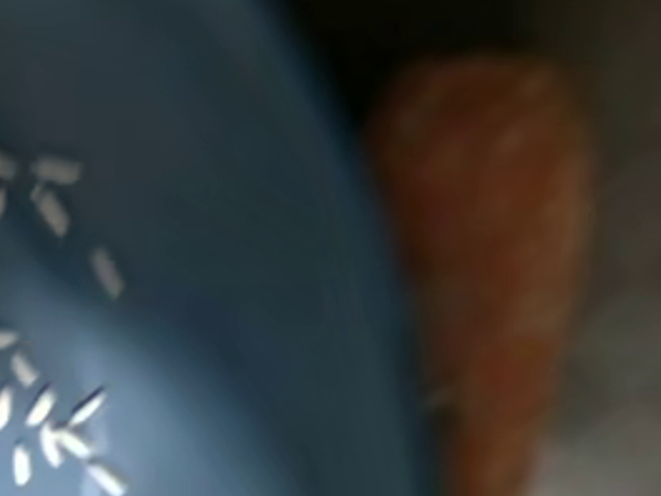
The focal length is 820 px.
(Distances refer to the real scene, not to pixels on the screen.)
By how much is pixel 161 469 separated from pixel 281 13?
0.066 metres

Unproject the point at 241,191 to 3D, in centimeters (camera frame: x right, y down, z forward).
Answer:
(-1.2, -0.7, 10.6)

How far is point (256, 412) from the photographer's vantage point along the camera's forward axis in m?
0.111

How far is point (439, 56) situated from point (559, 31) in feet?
0.048

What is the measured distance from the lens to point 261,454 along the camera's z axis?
0.368ft

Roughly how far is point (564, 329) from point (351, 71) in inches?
1.77

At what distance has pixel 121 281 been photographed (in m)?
0.110

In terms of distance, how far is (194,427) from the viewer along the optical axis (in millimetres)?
114

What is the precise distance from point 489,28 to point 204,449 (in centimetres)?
6.8

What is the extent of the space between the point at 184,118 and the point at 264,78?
1.1 cm

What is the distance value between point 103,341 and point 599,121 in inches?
2.83

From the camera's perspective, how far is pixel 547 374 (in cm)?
11.8

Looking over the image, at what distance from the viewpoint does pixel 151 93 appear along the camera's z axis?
0.104m

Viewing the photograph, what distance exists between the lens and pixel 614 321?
4.72 inches

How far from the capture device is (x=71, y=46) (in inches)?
4.01

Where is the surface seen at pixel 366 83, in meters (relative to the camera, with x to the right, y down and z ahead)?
(0.004, -0.021, 0.111)

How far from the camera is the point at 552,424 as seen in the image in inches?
4.83

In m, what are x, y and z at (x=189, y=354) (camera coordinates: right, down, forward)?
(-0.020, 0.015, 0.111)
